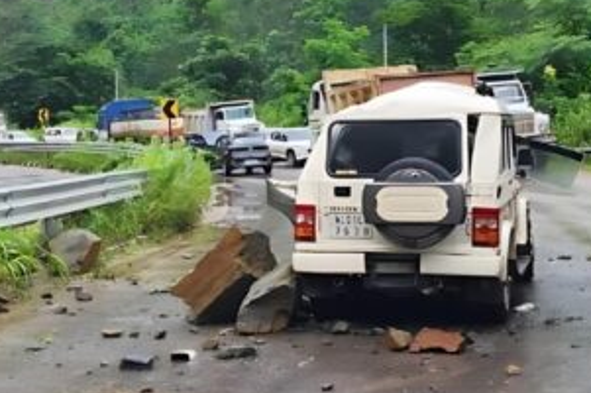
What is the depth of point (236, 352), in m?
8.359
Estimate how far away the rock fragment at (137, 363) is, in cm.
802.3
